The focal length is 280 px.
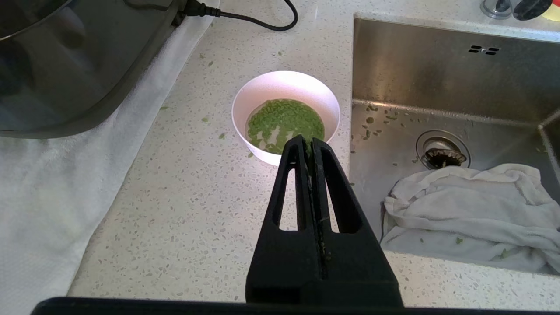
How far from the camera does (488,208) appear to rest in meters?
0.542

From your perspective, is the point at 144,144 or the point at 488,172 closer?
the point at 144,144

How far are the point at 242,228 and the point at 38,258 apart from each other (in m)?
0.202

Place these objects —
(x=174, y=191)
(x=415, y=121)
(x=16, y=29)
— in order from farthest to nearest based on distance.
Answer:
1. (x=415, y=121)
2. (x=174, y=191)
3. (x=16, y=29)

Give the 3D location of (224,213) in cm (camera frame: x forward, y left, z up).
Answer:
(30.5, 6.3, -6.0)

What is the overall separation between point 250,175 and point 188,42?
9.51 inches

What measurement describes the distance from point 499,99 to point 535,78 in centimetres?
6.7

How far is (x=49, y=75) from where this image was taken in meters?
0.213

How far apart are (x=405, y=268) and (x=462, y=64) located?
0.451 meters

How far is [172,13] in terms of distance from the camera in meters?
0.378

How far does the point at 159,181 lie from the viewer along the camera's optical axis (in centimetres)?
31.9

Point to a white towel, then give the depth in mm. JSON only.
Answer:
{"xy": [43, 197], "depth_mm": 299}

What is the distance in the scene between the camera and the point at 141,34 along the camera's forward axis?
30.9cm

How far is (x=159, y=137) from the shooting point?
0.349 metres

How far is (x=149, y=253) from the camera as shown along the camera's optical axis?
0.282 metres

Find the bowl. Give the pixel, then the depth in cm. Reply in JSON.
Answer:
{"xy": [284, 81], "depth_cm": 33.4}

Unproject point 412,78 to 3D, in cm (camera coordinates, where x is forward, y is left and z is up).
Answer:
(57.3, -26.7, 16.3)

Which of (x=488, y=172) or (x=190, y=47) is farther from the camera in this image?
(x=488, y=172)

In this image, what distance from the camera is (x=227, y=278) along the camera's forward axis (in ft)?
0.900
